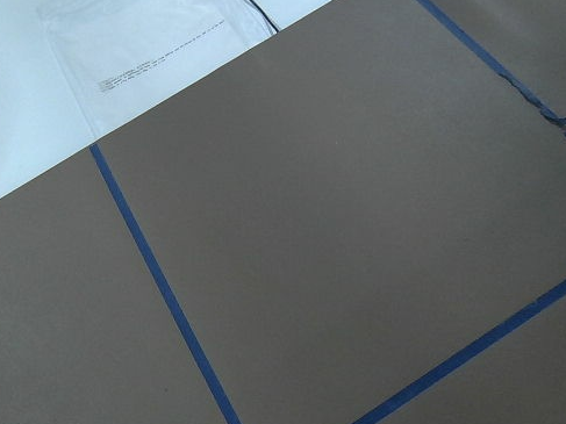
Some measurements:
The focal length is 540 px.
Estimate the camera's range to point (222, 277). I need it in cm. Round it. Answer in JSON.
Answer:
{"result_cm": 51}
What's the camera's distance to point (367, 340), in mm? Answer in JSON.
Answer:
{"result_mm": 465}
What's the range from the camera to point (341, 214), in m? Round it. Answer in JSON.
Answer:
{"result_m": 0.52}
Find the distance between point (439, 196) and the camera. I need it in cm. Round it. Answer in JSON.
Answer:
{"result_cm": 51}
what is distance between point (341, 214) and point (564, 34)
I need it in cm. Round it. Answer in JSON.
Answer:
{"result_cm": 30}
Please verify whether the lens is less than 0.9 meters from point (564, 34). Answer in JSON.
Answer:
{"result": true}
